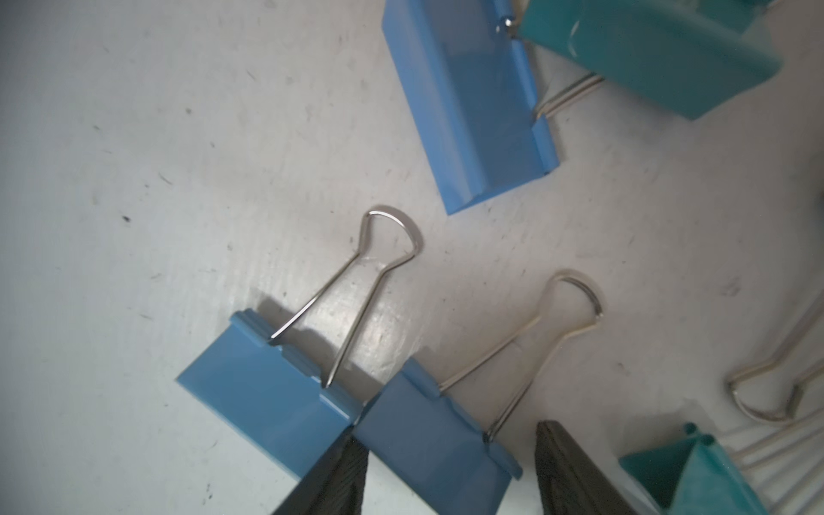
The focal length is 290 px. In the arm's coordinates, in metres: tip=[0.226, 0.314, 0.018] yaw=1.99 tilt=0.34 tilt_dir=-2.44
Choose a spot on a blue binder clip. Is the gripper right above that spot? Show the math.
Blue binder clip: pixel (253, 378)
Where the gripper would land: (439, 432)
Gap right in the image ≈ -0.059 m
Gap up in the image ≈ 0.018 m
Image right, in the arm's axes = (cos(yaw), sin(yaw)) = (cos(1.99), sin(1.99)) = (-0.407, 0.913)
Image up, in the arm's axes = (-sin(yaw), cos(yaw)) = (-0.913, -0.407)
Move = gap right × image right + gap up × image up = -0.059 × (-0.407, 0.913) + 0.018 × (-0.913, -0.407) = (0.008, -0.061) m
Goal = tip + move = (0.226, 0.314) + (0.008, -0.061) = (0.234, 0.253) m
Distance to move = √(0.008² + (-0.061)²) = 0.062 m
Lined up (within 0.02 m)? 0.062 ≥ 0.02, so no
